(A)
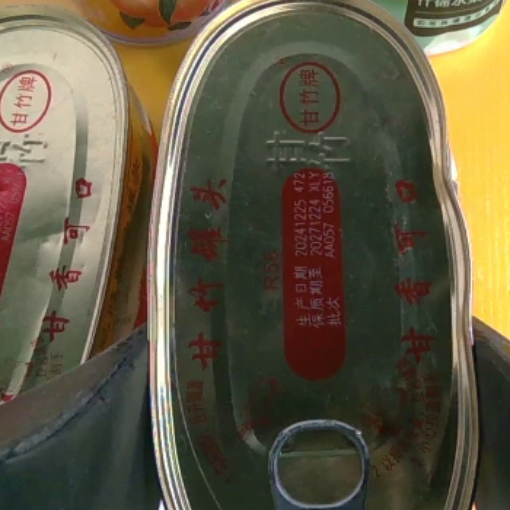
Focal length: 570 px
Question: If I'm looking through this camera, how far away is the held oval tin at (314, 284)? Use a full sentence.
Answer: The camera is 14 cm from the held oval tin at (314, 284).

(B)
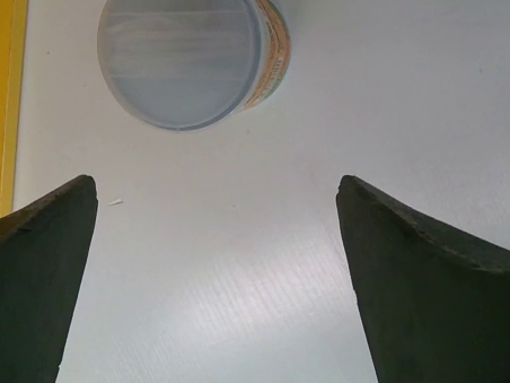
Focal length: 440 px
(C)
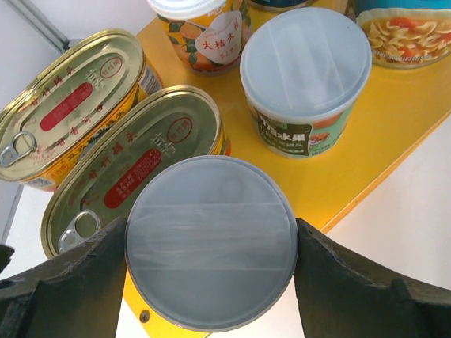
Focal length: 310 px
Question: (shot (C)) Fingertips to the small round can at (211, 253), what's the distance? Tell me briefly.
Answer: About 2 cm.

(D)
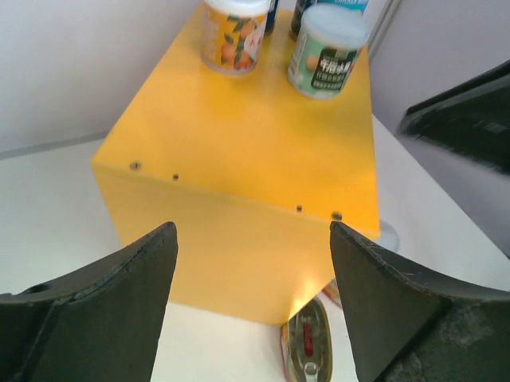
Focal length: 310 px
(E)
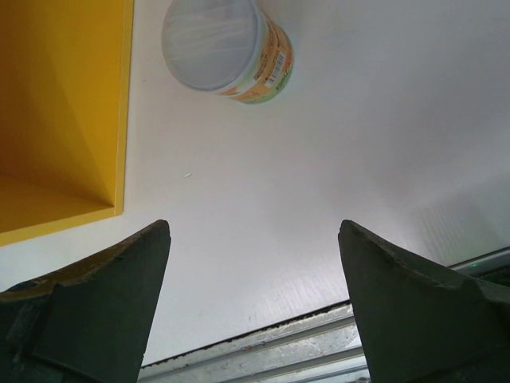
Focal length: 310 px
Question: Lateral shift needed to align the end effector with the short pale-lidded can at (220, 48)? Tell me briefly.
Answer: Close to 2 cm to the left.

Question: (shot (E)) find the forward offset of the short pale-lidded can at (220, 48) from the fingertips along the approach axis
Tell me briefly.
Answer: Looks like 12 cm.

